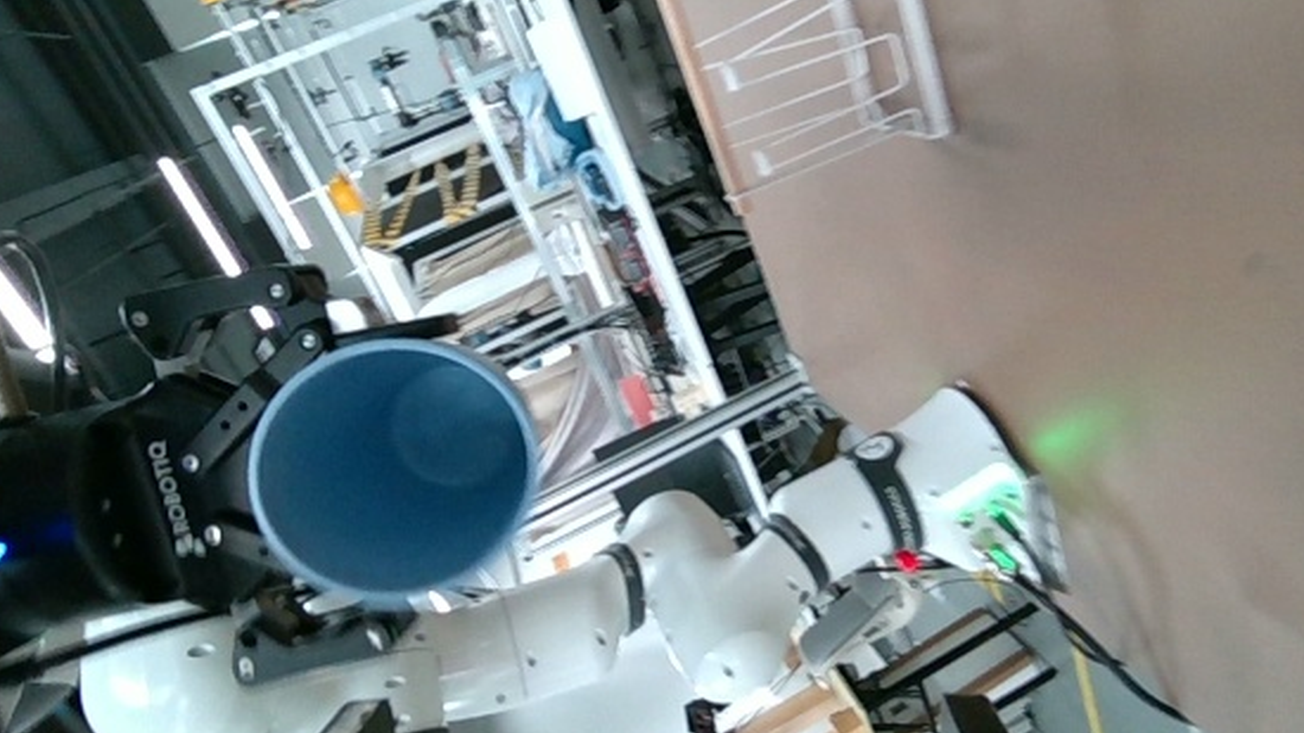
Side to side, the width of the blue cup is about 81mm.
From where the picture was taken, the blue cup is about 297mm away.
